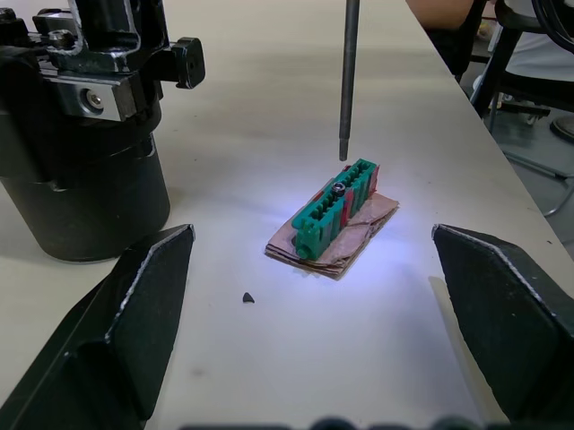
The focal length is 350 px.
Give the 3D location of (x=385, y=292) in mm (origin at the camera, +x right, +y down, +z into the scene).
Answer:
(30, 24, 109)

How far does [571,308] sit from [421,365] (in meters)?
0.04

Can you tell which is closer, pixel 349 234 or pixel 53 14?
pixel 53 14

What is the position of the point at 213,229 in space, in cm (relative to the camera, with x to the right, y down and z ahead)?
(-2.7, 0.6, 12.9)

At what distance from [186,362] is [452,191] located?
4.86 inches

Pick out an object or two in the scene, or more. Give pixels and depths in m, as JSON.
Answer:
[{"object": "small green-and-tan block", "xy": [334, 219], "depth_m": 0.114}]

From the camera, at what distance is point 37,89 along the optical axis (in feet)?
0.25

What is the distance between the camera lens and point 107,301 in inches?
2.49

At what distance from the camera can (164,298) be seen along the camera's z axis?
7.9 centimetres

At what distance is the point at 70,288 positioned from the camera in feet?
0.35

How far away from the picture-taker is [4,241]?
123 millimetres

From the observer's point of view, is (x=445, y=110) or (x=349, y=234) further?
(x=445, y=110)

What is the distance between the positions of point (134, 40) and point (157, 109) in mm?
28

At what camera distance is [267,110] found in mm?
210

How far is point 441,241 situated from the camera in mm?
96

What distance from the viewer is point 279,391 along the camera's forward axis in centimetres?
8.6

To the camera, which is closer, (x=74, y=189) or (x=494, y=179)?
(x=74, y=189)

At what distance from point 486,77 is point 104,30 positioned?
97.1 cm
